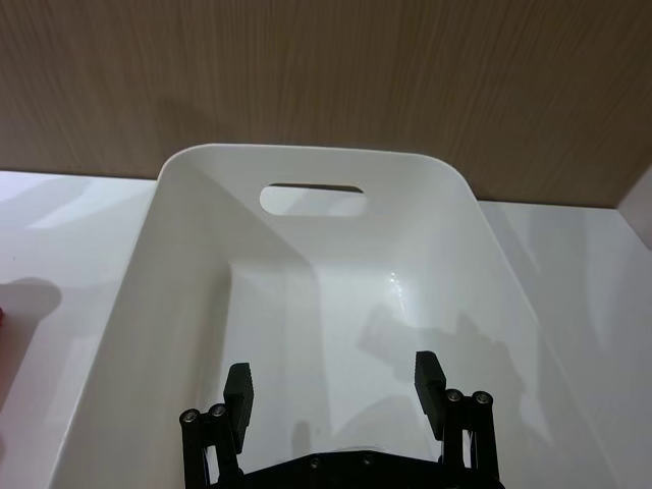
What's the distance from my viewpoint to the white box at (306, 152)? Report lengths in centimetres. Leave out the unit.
27.0
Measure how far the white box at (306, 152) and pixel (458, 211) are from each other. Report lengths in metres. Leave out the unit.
0.109
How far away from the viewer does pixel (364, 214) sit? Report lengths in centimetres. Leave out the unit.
31.1
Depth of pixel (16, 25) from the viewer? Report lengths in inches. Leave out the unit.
12.2
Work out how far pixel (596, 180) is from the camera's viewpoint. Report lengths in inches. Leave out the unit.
16.9
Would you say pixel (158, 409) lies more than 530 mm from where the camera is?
nope
